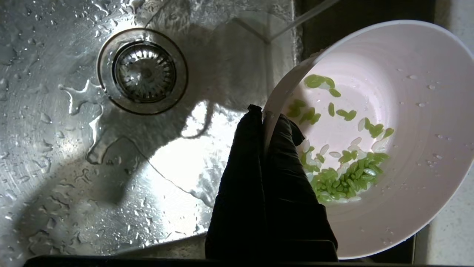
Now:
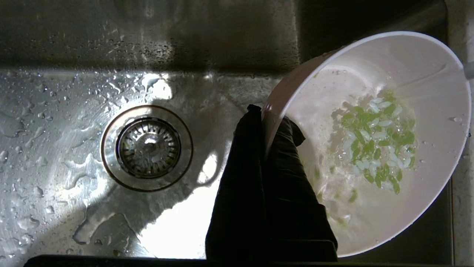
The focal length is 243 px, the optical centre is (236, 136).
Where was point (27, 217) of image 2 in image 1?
[41, 142]
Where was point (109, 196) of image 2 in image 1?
[112, 120]
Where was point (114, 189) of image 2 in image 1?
[117, 113]
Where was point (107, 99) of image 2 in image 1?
[96, 22]
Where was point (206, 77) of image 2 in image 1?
out of view
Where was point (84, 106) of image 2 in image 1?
[74, 31]
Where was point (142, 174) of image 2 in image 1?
[141, 99]
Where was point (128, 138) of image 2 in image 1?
[122, 64]
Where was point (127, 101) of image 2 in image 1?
[116, 23]
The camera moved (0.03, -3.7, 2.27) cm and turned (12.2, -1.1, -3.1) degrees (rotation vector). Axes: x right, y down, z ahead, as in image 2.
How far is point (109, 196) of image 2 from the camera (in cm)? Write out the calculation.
Same point in image 1: (112, 120)
Lens distortion: small
With the camera's turn undone = (112, 120) rotated by (-12.2, 1.1, 3.1) degrees = (117, 165)
Shift in y = 165 - 196 = -31 px
Pixels from centre = 165 - 136 = 29 px
Depth = (focal length * move down - pixels from centre * move ahead) / shift = (243 * (-3.7) - 29 * 2.27) / (-31) = (-899.1 - 65.83) / (-31) = -964.93 / (-31) = 31.1 cm
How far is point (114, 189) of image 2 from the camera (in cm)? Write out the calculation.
Same point in image 1: (117, 113)
Lens distortion: small
With the camera's turn undone = (117, 113) rotated by (-12.2, 1.1, 3.1) degrees = (123, 159)
Shift in y = 159 - 189 = -30 px
Pixels from centre = 159 - 136 = 23 px
Depth = (focal length * move down - pixels from centre * move ahead) / shift = (243 * (-3.7) - 23 * 2.27) / (-30) = (-899.1 - 52.21) / (-30) = -951.31 / (-30) = 31.7 cm
